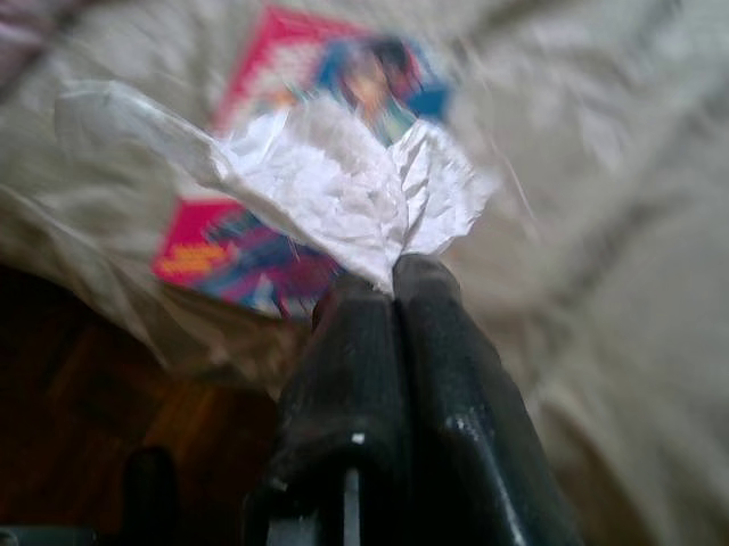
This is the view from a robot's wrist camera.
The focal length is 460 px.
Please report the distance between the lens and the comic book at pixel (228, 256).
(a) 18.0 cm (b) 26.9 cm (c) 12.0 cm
(b)
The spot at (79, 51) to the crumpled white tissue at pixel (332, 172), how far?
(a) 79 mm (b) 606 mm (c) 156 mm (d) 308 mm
(d)
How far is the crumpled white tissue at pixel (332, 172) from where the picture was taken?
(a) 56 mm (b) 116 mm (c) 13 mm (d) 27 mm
(b)
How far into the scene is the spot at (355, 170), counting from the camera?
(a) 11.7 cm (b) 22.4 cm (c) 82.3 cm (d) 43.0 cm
(a)
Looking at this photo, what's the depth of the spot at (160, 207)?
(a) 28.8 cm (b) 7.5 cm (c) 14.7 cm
(a)
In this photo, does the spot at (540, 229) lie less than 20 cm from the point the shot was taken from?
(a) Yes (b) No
(b)
